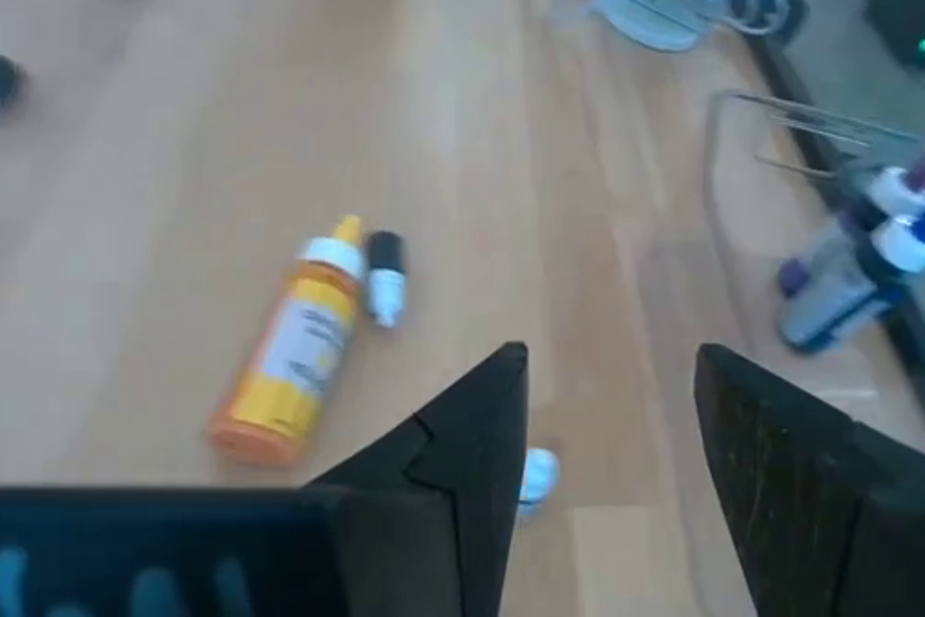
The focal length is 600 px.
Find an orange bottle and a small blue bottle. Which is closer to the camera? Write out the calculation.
Orange bottle: at (261, 422), depth ~ 20.9 cm
Small blue bottle: at (851, 294), depth ~ 32.7 cm
Compare the depths: 20.9 < 32.7
Answer: orange bottle
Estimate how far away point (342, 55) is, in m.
0.383
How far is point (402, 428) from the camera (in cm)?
7.5
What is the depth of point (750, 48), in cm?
58.3
